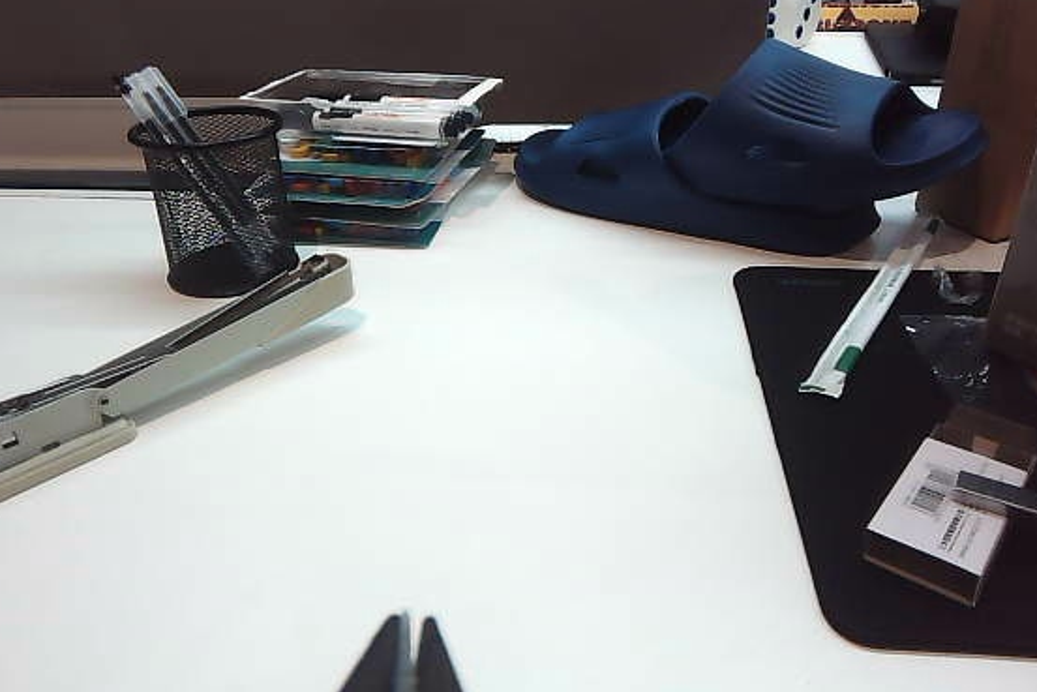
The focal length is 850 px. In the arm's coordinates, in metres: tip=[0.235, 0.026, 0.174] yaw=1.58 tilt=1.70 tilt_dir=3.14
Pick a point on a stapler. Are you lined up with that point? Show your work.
Stapler: at (107, 394)
Going straight down, the gripper lands: below the picture
Error right in the picture: about -0.179 m
Error up in the picture: about 0.269 m
Picture right, in the arm's axes = (cos(yaw), sin(yaw)) = (cos(1.58), sin(1.58)) = (-0.009, 1.000)
Picture up, in the arm's axes = (-sin(yaw), cos(yaw)) = (-1.000, -0.009)
Move = error right * picture right + error up * picture up = -0.179 * (-0.009, 1.000) + 0.269 * (-1.000, -0.009) = (-0.267, -0.181) m
Goal = tip + move = (0.235, 0.026) + (-0.267, -0.181) = (-0.032, -0.155) m
Length of the move = sqrt((-0.267)^2 + (-0.181)^2) = 0.323 m
Lined up (within 0.02 m)? 0.323 >= 0.02, so no
